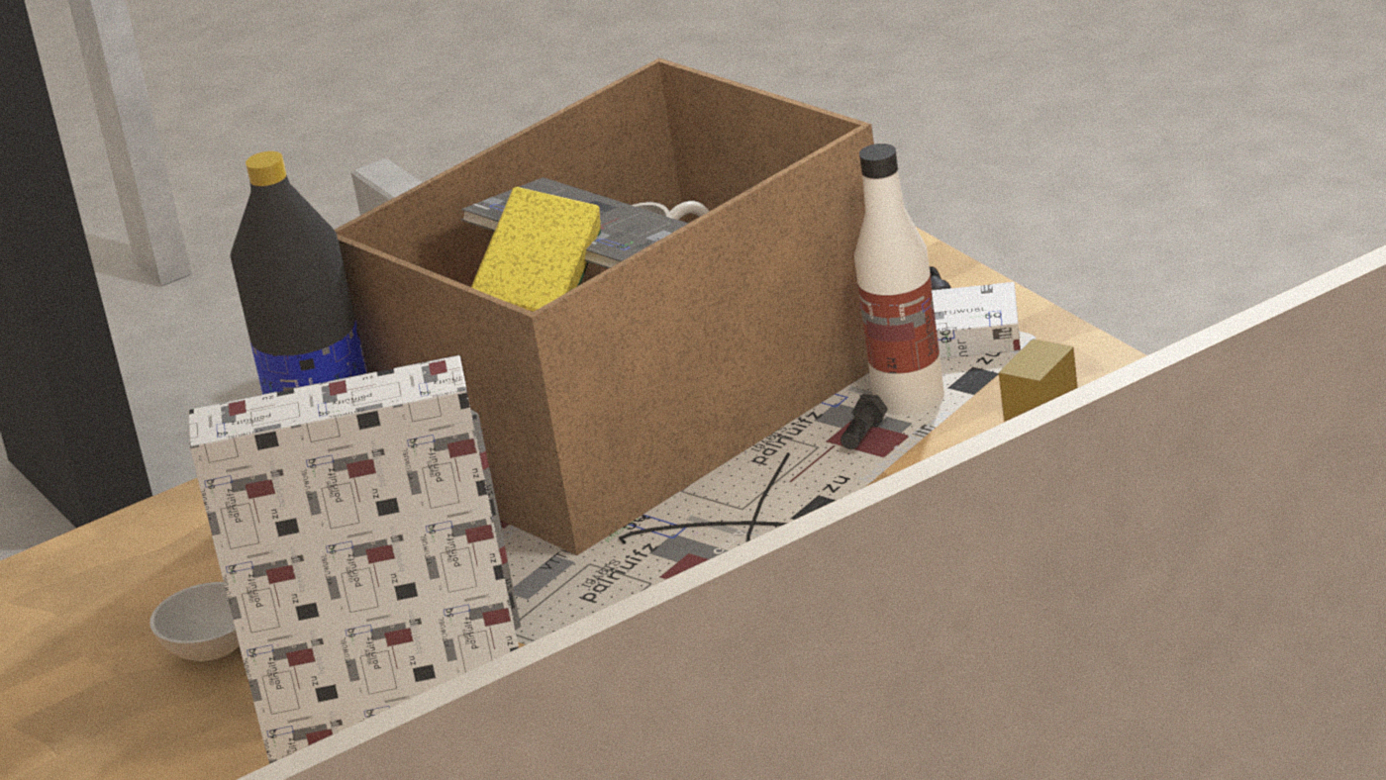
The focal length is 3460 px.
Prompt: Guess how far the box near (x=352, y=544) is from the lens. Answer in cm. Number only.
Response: 242

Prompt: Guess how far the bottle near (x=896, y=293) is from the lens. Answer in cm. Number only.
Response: 283

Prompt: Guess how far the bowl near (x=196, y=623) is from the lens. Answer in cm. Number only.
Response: 274

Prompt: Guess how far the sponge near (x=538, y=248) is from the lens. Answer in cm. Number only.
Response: 278

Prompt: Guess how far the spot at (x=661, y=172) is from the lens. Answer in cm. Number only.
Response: 308

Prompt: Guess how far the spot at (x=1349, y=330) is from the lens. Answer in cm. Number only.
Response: 238

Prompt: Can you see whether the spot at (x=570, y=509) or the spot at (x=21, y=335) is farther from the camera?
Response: spot at (x=21, y=335)

